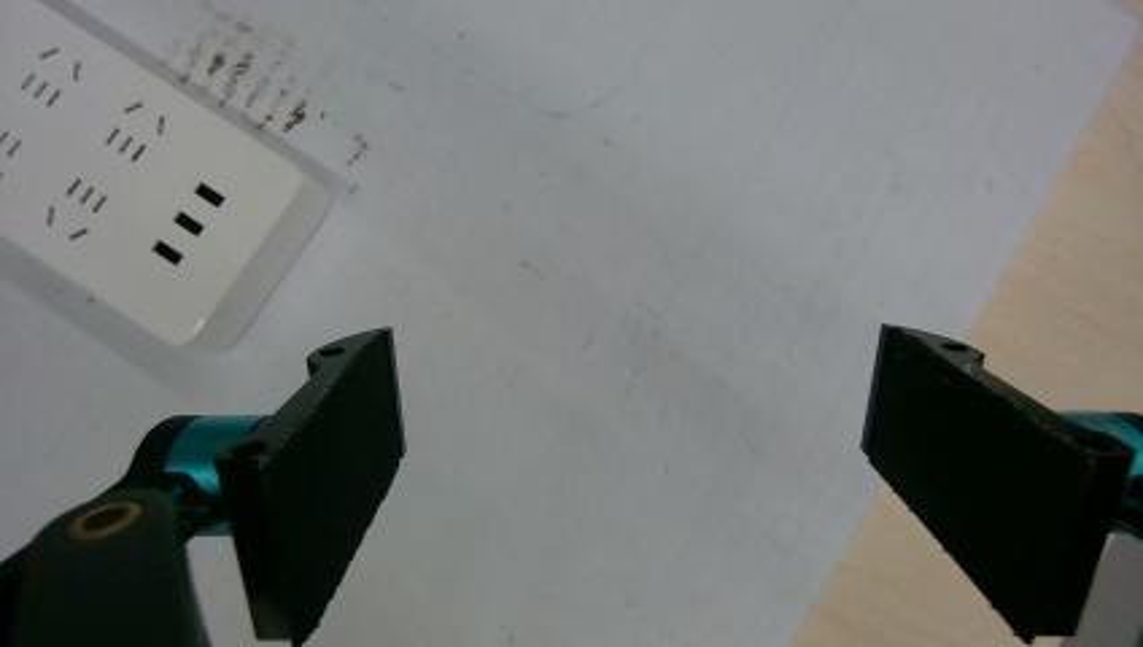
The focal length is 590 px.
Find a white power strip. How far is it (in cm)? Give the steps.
Pixel: (152, 203)
Edges: (58, 271), (175, 91)
Apparent size = sqrt((175 - 58)**2 + (271 - 91)**2) = 215 px
Physical size ~ 8.5 cm
Depth = focal length * physical size / apparent size = 590 * 8.5 / 215 = 23.3 cm
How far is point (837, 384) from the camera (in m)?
0.26
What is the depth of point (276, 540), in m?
0.06
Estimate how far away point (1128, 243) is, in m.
0.27
